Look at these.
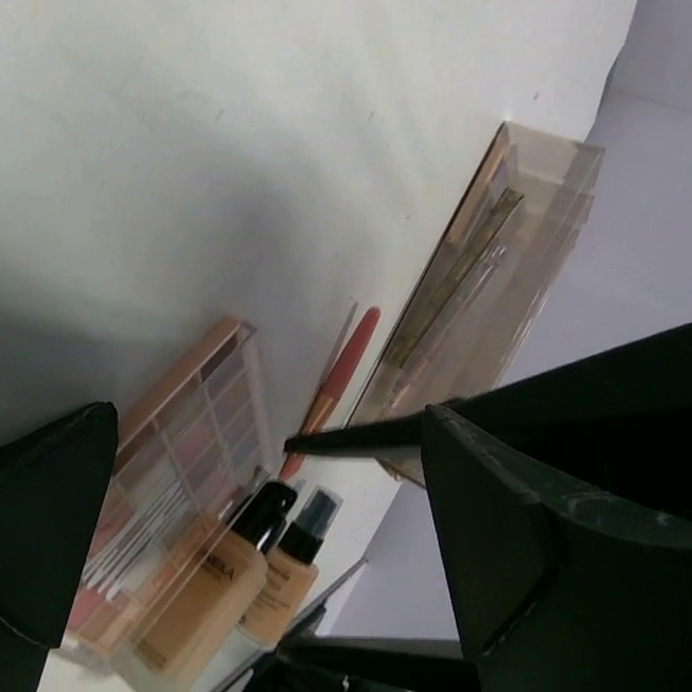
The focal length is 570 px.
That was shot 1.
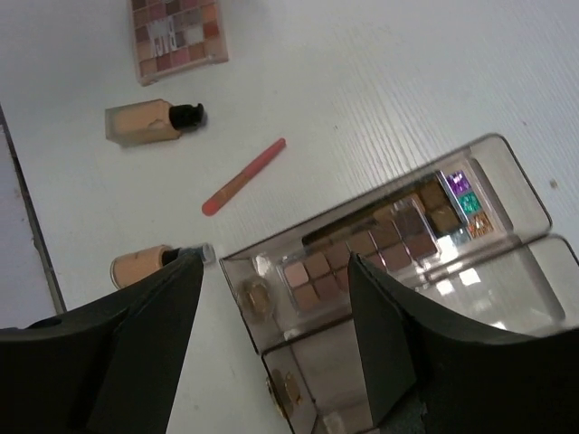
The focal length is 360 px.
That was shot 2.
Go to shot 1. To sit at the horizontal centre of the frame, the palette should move right.
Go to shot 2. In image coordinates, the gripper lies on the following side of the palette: right.
